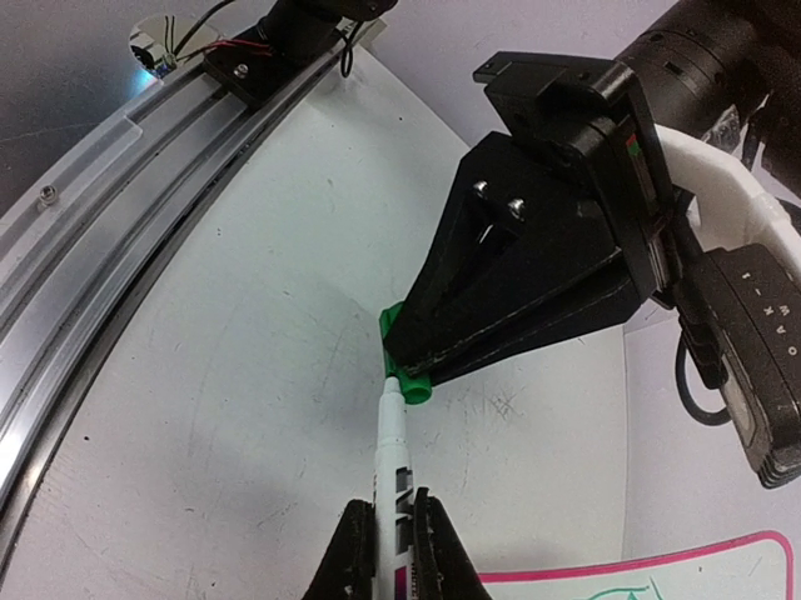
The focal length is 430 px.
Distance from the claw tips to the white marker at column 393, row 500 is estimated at 0.3 in.
